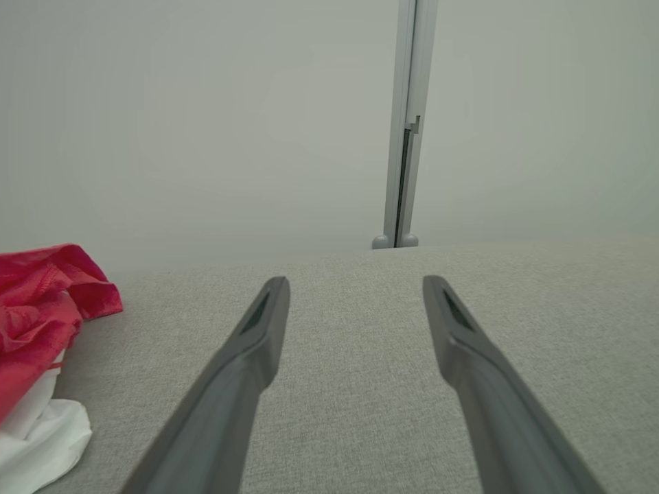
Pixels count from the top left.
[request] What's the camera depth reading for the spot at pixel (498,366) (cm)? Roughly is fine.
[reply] 7 cm.
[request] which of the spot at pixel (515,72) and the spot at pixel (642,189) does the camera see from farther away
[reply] The spot at pixel (642,189).
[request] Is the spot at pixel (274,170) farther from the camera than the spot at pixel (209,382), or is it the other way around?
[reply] The spot at pixel (274,170).
